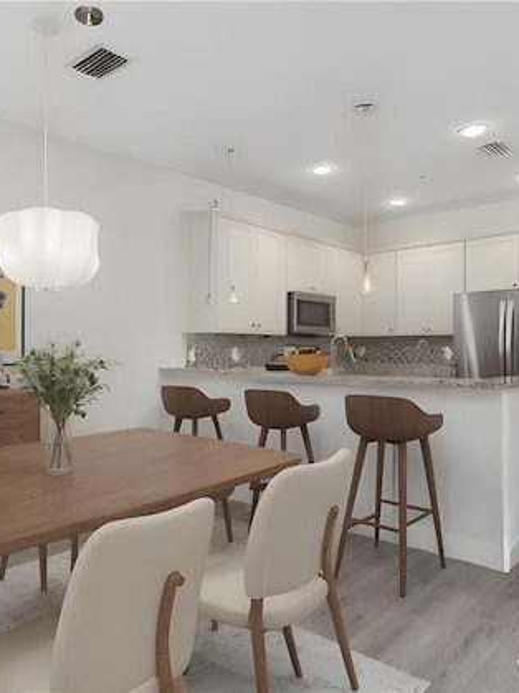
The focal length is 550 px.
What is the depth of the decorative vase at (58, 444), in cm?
195.2
